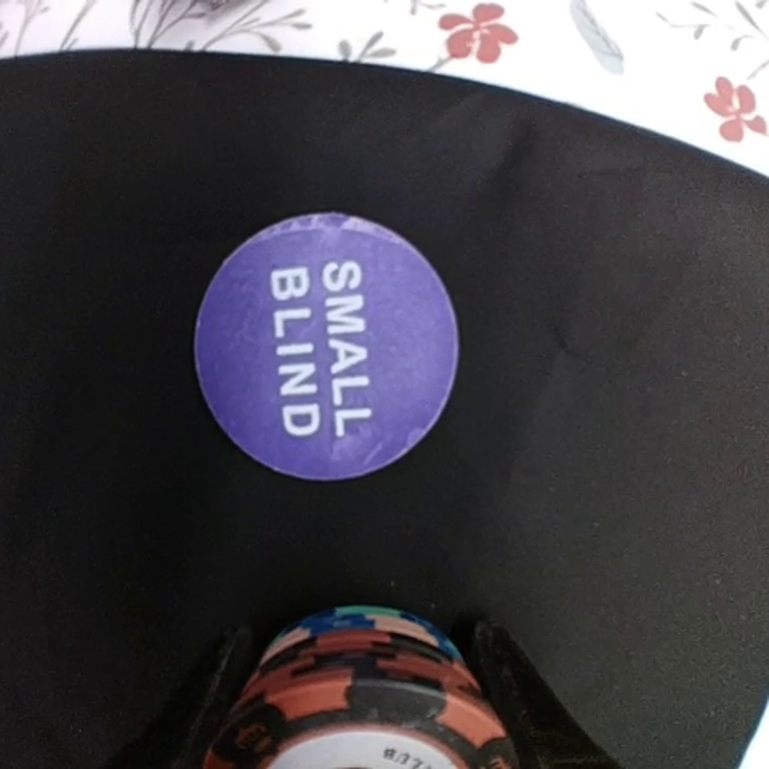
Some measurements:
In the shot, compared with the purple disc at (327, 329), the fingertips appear lower.
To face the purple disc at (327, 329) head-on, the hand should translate 6 mm left and 54 mm up.
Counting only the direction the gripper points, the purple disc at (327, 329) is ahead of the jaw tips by 25 mm.
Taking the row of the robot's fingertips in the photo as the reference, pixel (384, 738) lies below it.
